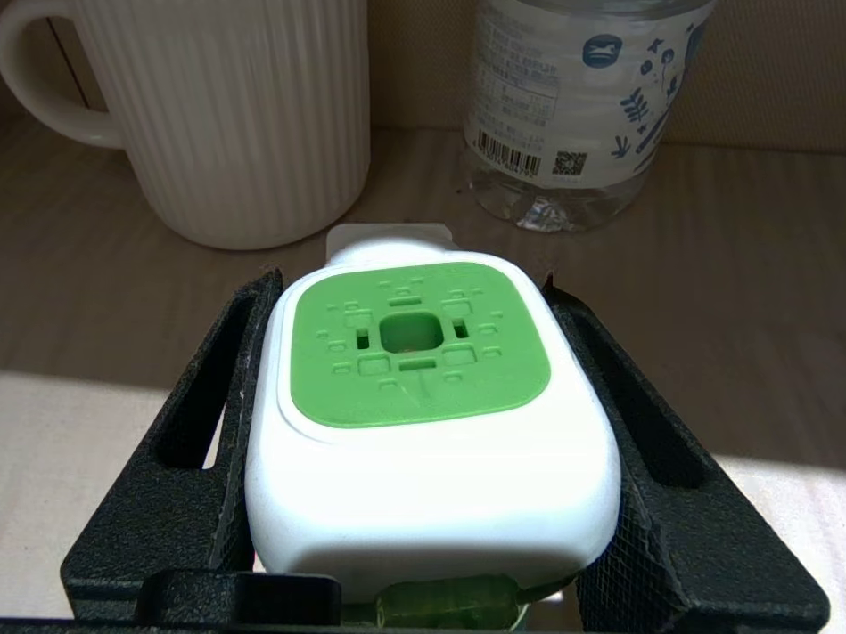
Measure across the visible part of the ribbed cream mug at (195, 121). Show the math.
True span ≈ 11.7 cm
Edge pixels: (39, 121), (369, 121)
Apparent span = 369 - 39 = 330 px
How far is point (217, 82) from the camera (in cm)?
16.4
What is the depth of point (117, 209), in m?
0.225
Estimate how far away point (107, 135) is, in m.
0.206
